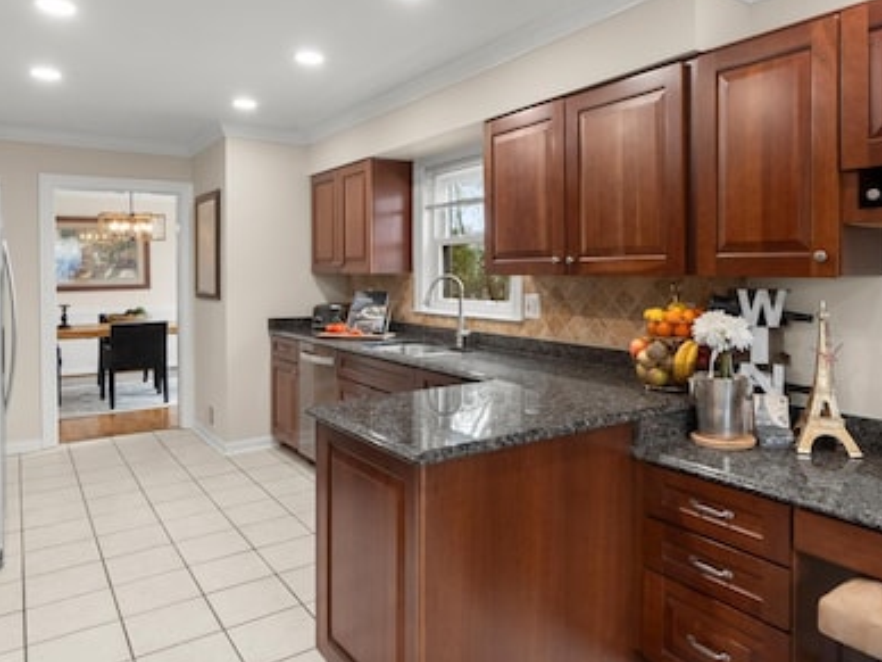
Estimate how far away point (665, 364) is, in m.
2.43
